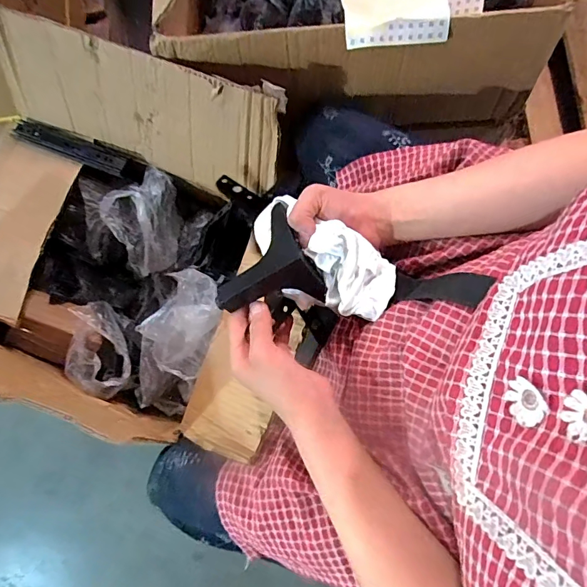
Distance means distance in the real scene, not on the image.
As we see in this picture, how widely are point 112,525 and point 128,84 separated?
38.81 inches

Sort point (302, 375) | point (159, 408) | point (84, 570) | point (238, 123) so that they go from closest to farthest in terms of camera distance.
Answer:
1. point (302, 375)
2. point (238, 123)
3. point (159, 408)
4. point (84, 570)

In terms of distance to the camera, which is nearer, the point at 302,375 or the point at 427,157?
the point at 302,375

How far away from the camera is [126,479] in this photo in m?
1.058

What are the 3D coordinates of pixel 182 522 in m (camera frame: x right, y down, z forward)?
(-0.135, 0.279, 0.520)

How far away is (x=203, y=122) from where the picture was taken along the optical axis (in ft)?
1.983

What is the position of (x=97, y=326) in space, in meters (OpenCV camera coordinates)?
(-0.315, 0.054, 0.688)

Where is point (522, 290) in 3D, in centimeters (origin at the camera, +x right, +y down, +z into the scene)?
(14.2, -0.2, 26.4)

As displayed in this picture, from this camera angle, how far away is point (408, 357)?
0.363 m

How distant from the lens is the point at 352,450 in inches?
14.80

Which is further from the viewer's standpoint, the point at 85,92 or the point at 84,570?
the point at 84,570

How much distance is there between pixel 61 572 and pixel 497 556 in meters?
1.146

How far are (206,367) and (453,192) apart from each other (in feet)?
1.268

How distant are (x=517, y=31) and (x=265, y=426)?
0.575 meters

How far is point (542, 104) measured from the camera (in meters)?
1.024

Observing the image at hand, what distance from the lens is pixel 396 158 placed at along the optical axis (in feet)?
1.690

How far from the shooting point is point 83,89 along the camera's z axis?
0.660 m

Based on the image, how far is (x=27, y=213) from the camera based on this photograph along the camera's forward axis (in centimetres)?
68.7

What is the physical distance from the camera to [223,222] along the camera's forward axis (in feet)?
2.325

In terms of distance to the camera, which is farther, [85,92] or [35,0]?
[35,0]

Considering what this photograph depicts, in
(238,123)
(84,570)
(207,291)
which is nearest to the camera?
(238,123)

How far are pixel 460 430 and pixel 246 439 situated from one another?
0.293 metres

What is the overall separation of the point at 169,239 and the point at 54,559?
86.6 cm
